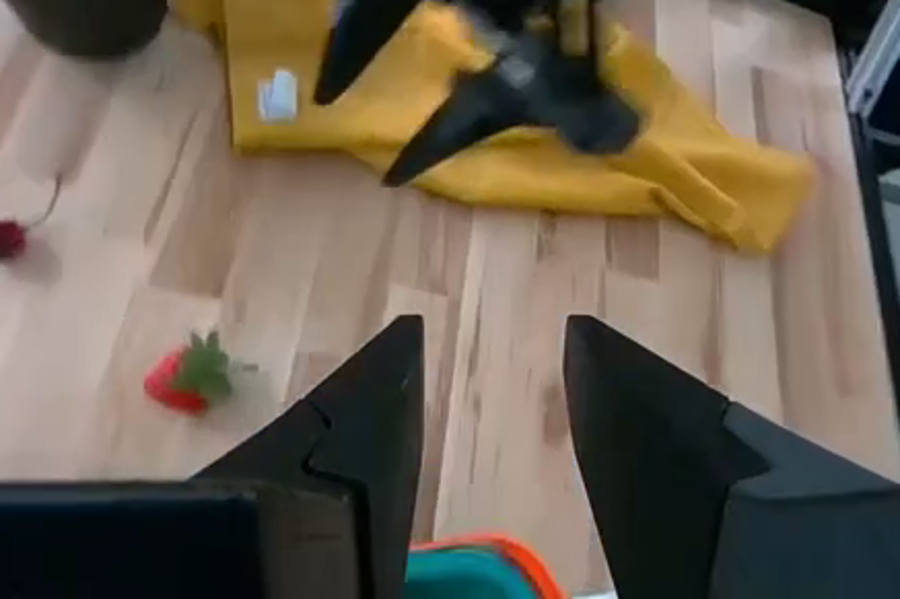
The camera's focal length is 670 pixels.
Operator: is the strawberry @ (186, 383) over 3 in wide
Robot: Nope
